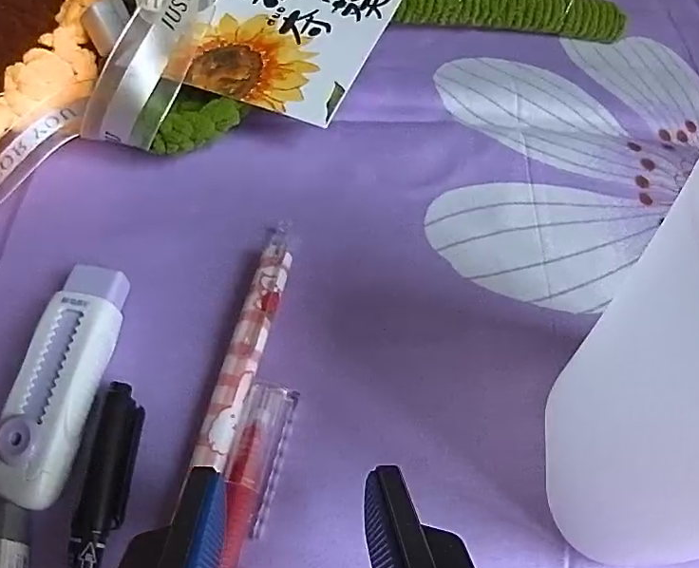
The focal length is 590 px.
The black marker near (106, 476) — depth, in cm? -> 14.5 centimeters
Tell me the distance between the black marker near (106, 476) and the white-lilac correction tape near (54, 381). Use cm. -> 3.3 centimeters
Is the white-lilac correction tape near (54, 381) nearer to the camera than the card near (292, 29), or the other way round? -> the white-lilac correction tape
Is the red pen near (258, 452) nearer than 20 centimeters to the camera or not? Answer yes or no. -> yes
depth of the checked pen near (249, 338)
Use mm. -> 167 millimeters
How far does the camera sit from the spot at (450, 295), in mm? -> 183 millimeters
